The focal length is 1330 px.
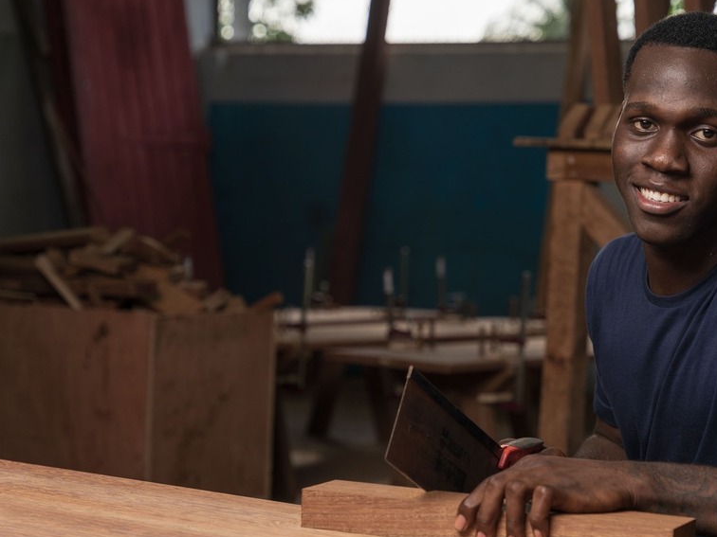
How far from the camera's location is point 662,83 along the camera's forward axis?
81.6 inches

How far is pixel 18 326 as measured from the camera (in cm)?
558

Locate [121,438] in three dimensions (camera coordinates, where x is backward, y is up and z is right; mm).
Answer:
(-5314, -685, -949)

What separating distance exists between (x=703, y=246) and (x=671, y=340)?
0.16m

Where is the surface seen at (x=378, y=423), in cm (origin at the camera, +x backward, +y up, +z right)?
(-820, -96, 13)

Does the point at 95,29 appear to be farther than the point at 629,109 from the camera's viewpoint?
Yes

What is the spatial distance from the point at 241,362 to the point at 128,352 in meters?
0.57

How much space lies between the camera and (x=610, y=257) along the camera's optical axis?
2.42m

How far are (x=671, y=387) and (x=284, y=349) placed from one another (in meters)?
4.57

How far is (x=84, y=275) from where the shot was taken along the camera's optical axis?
5773mm

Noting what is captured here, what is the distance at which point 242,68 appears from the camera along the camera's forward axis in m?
11.0

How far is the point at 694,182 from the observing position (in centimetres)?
208

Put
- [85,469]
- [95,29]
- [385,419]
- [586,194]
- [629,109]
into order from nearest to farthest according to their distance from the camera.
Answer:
1. [629,109]
2. [586,194]
3. [85,469]
4. [385,419]
5. [95,29]

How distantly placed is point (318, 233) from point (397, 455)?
8.89 m

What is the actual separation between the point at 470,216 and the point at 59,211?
3.17m

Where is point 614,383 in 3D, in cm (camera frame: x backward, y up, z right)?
(-231, -20, 44)

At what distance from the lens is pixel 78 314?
5.42 meters

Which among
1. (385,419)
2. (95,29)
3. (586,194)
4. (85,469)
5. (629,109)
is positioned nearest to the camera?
(629,109)

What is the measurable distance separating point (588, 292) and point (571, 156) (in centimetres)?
184

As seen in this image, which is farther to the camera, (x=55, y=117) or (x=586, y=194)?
(x=55, y=117)

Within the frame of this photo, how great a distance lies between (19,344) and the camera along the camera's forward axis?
5.57m

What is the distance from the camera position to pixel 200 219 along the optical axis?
10.4 meters
